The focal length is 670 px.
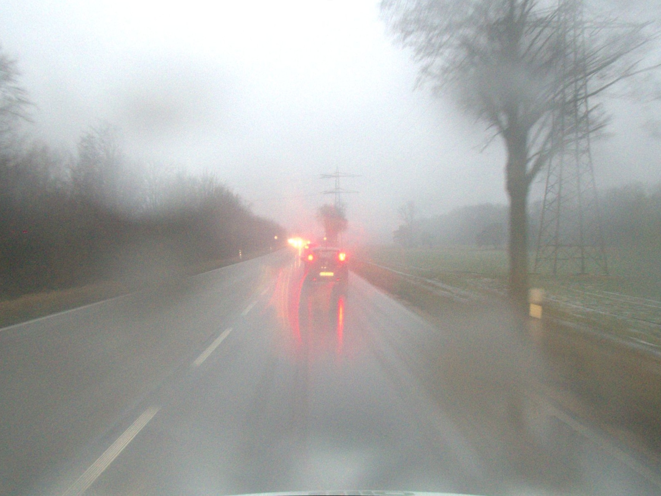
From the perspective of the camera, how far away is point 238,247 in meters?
59.8

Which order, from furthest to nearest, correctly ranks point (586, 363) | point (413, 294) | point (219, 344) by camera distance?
point (413, 294)
point (219, 344)
point (586, 363)

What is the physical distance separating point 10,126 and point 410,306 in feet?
71.9

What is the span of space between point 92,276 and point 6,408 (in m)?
25.3

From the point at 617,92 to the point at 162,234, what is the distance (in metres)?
31.2

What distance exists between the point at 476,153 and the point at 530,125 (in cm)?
220

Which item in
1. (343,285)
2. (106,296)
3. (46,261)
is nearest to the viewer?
(106,296)

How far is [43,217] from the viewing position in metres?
26.4

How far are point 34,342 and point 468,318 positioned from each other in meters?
8.40

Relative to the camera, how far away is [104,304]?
55.5 ft

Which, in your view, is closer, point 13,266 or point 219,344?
point 219,344

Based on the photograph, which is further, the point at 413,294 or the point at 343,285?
the point at 343,285

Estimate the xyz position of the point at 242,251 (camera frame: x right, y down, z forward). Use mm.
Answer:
(-7876, 335, 59858)

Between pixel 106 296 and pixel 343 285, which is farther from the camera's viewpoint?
pixel 343 285

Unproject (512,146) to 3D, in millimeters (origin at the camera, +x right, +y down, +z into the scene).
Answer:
(4695, -2489, 17221)

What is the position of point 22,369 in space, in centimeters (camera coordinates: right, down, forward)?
(-366, 138, 790)

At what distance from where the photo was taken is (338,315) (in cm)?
2366

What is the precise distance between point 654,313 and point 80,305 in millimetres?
24561

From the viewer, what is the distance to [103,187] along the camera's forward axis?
117 ft

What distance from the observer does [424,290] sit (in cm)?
2276

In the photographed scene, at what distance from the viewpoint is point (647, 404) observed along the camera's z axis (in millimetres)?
6601

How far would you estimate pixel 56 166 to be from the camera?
29729 mm

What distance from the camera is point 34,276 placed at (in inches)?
964
